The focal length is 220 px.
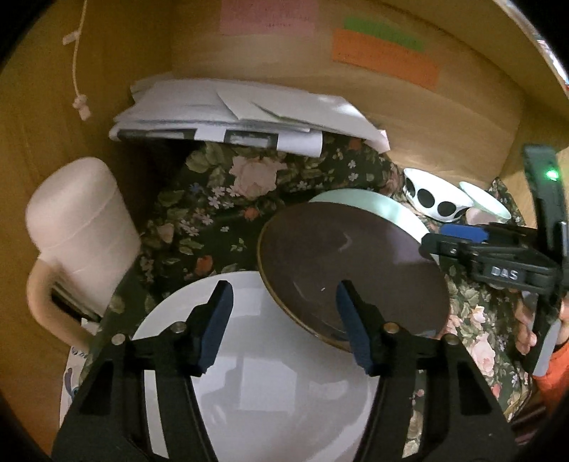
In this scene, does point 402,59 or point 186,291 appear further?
point 402,59

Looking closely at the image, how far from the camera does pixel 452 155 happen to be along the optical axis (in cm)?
34.4

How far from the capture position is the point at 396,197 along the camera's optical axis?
0.332 meters

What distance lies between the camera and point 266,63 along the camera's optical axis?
265 millimetres

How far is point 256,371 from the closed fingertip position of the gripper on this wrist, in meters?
0.079

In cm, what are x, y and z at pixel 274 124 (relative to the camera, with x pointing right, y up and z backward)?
(-0.8, 8.6, -16.5)

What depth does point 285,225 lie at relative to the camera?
20.6 centimetres

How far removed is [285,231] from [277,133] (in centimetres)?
8.9

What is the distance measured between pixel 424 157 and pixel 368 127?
0.755 ft

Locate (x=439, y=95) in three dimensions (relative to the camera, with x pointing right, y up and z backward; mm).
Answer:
(285, 244, -264)

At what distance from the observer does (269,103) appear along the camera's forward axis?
18.1 centimetres

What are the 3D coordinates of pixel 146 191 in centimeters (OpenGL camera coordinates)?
(-16.2, 4.4, -21.9)

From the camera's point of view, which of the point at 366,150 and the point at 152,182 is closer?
the point at 152,182

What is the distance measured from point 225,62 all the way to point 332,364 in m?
0.409

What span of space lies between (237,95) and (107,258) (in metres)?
0.186

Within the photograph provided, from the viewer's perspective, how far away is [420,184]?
28.5cm

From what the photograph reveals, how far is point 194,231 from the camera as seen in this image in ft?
0.796

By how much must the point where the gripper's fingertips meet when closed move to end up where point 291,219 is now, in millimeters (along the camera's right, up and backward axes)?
(8, 44, -83)

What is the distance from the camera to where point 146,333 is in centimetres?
13.4

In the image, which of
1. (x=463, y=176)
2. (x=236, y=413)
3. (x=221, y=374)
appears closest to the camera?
(x=236, y=413)

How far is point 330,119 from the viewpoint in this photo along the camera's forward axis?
0.652 feet

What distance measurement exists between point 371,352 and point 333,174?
0.734 ft

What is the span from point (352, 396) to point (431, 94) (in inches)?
17.78

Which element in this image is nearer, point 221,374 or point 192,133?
point 221,374

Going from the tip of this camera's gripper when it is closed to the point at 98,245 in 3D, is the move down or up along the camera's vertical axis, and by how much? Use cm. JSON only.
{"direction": "up", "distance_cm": 2.4}

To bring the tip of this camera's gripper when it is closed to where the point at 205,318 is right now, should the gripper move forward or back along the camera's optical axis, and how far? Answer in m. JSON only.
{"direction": "back", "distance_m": 0.050}

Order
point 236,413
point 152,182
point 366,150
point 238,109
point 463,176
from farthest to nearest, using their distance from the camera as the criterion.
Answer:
point 463,176
point 366,150
point 152,182
point 238,109
point 236,413
